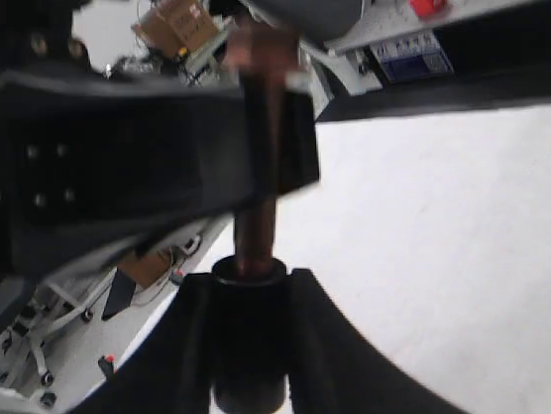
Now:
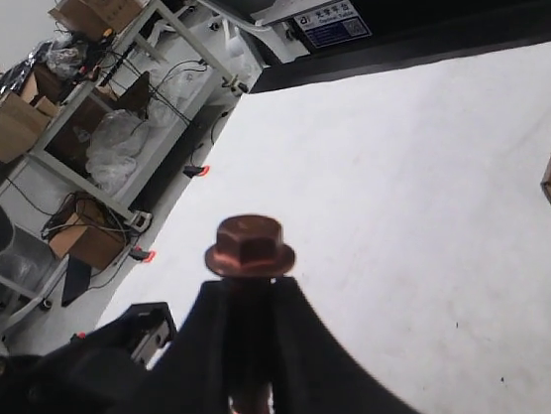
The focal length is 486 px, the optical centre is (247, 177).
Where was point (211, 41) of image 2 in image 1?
hidden
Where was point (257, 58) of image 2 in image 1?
[325, 88]
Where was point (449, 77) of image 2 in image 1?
[544, 125]
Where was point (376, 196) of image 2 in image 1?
[444, 250]
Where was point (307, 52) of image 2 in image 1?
[381, 86]
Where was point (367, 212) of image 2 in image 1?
[432, 268]
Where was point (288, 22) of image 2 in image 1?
[364, 52]
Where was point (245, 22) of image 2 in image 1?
[318, 50]
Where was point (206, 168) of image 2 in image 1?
hidden
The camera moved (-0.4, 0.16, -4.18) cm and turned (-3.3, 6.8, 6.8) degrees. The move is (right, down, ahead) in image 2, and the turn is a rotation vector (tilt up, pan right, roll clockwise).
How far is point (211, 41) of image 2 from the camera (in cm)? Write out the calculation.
Match in image 1: hidden, so can't triangulate
Estimated depth ≈ 228.3 cm
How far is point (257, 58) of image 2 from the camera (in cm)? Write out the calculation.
Match in image 1: (325, 88)
Lens distortion: small
Corrected for the turn = (325, 88) rotated by (3.3, -6.8, -6.8) degrees = (255, 55)
Parallax in y = 55 - 58 = -3 px, too small to triangulate
Estimated depth ≈ 135.5 cm
